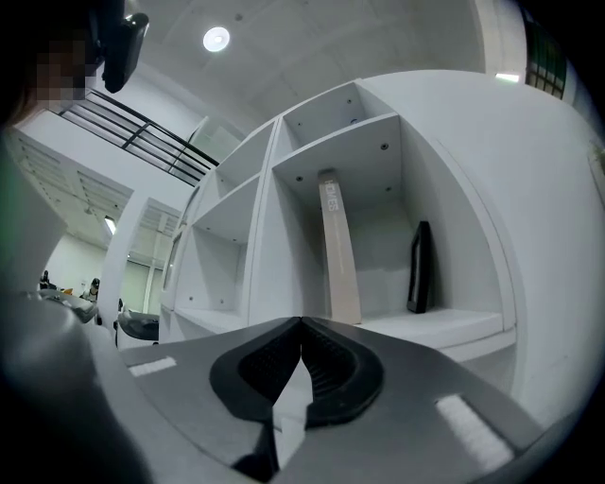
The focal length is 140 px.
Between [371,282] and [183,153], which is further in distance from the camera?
[183,153]

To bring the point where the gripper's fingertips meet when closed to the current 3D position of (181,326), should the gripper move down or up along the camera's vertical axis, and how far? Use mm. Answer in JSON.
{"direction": "down", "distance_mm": 236}

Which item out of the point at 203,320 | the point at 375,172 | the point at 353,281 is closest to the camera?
the point at 353,281

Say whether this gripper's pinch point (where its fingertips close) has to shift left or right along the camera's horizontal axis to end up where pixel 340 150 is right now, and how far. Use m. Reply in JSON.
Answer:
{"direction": "right", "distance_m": 0.083}

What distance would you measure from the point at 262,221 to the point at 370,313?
1.035 feet

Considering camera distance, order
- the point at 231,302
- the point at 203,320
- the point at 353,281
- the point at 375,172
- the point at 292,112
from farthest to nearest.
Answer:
the point at 231,302 → the point at 292,112 → the point at 375,172 → the point at 203,320 → the point at 353,281

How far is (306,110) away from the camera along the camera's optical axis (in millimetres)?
386

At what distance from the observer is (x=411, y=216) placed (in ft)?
0.963

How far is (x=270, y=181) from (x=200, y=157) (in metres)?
3.225

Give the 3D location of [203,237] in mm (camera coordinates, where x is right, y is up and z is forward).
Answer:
(-402, 24, 520)

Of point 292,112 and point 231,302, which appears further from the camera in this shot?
point 231,302

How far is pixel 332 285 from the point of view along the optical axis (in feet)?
0.650

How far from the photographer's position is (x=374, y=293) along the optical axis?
31.8cm

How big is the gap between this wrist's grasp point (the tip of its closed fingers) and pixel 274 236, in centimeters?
16.1

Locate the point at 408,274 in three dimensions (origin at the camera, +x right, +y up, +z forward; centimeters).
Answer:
(25.3, -7.4, 28.9)

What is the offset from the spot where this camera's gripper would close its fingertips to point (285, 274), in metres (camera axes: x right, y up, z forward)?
(-0.022, -0.003, 0.147)

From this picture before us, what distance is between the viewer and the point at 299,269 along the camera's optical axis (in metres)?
0.294

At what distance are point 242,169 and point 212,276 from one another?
516 millimetres

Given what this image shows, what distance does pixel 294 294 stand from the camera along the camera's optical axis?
26.2 cm

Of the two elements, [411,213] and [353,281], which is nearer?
[353,281]

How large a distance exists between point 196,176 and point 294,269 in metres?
2.967

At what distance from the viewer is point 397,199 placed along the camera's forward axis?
0.356m

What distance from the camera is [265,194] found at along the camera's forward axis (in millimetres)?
260

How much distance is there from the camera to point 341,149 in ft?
0.800

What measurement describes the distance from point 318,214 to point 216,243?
0.450 metres

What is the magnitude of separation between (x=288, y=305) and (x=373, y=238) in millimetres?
280

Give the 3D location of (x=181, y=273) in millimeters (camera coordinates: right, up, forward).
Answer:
(-429, -108, 420)
